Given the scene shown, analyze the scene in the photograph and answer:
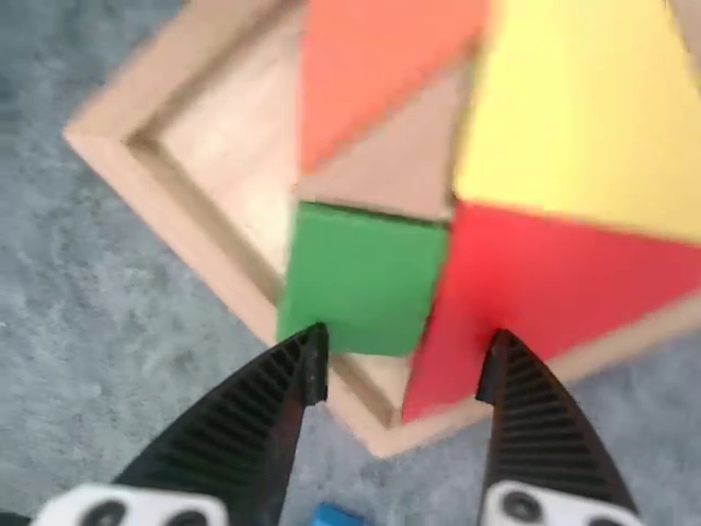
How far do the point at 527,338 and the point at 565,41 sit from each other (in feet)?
0.230

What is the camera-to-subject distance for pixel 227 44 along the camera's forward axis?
10.0 cm

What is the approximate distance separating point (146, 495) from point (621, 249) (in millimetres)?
108

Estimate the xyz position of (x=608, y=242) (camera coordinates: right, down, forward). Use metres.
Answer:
(0.060, -0.003, 0.114)

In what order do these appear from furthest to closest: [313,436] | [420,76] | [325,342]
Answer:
[313,436], [325,342], [420,76]

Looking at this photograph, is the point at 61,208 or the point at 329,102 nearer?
the point at 329,102

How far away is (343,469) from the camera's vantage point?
167 millimetres

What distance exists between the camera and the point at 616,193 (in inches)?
4.27

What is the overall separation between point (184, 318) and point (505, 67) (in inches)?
4.07

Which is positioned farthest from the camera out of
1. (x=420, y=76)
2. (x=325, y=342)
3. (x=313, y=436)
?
(x=313, y=436)

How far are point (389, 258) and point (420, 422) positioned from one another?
56 mm

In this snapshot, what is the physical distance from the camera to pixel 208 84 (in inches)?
4.30

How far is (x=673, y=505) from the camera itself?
0.555 feet

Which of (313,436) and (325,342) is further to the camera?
(313,436)

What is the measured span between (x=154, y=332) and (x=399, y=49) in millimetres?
101

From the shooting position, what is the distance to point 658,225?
4.39 inches

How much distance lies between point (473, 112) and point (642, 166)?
3.8 cm

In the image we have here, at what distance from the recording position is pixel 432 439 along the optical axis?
15.9cm

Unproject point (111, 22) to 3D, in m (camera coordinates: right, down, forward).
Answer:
(-0.049, -0.050, 0.106)

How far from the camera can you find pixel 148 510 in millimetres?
71

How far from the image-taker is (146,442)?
16.5 cm

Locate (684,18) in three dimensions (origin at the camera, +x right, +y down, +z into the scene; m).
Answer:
(0.065, -0.046, 0.094)

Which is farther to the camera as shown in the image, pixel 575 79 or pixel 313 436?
pixel 313 436
